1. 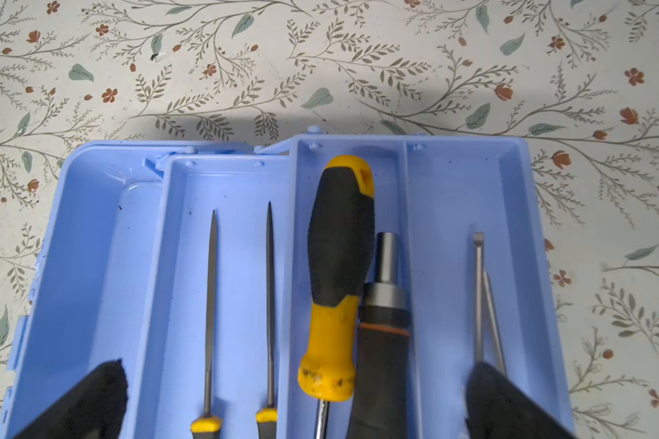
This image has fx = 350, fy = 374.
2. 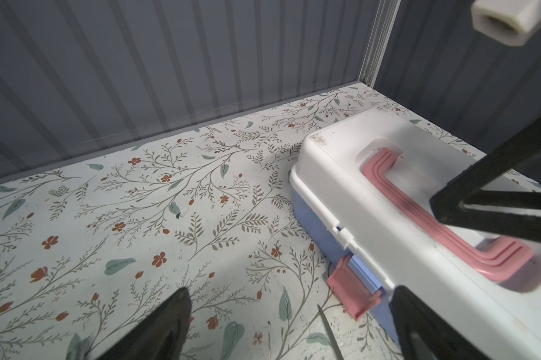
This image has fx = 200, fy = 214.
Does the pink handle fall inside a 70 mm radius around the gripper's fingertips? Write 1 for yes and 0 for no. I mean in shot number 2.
0
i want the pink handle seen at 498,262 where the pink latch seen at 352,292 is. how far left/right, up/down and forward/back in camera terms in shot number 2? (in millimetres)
left by 81; down by 50; forward by 61
